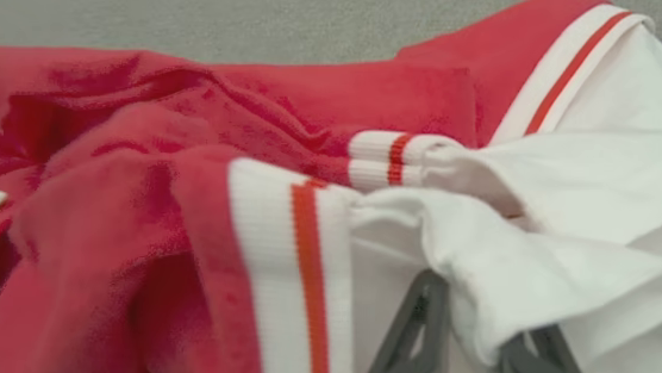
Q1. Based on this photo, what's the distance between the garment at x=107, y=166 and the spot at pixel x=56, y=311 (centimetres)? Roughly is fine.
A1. about 3 cm

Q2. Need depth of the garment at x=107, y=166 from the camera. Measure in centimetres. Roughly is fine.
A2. about 13 cm

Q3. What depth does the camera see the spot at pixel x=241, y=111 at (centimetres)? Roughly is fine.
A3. about 15 cm

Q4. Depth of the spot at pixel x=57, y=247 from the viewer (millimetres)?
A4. about 139 mm

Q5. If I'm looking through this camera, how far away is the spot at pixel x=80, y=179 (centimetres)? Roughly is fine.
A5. about 13 cm

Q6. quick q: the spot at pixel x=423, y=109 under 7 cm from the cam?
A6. no

